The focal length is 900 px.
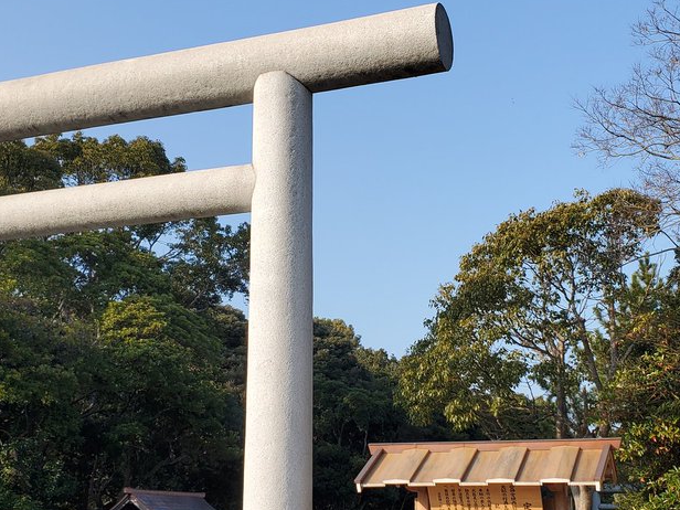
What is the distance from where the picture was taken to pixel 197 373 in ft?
73.6

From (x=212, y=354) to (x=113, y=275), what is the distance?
361cm

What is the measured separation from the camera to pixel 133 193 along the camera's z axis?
7.57m

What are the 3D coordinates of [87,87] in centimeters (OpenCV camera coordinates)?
(-212, -140, 774)

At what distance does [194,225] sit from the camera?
32459 millimetres

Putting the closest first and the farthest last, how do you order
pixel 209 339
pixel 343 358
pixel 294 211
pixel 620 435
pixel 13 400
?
pixel 294 211 < pixel 620 435 < pixel 13 400 < pixel 209 339 < pixel 343 358

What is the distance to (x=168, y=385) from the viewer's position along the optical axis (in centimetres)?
2132

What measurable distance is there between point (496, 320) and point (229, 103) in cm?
1192

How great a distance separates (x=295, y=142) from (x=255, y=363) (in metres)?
1.73

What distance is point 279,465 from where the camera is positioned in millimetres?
6263

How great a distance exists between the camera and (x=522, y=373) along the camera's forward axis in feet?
59.9

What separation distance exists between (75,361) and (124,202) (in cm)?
1272

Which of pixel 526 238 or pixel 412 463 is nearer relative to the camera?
pixel 412 463

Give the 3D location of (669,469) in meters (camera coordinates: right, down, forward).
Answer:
(4.12, 2.68, 10.90)

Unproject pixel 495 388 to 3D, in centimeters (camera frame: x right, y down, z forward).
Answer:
(321, 276, 1829)

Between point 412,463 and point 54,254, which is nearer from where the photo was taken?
point 412,463

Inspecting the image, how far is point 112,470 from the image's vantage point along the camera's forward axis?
72.4ft

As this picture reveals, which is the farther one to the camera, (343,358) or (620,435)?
(343,358)

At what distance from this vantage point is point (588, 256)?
58.6 feet

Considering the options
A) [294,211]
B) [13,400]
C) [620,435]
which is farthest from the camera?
[13,400]

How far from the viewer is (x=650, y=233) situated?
17366 mm

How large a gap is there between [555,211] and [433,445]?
37.5 feet

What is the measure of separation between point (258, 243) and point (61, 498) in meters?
13.6
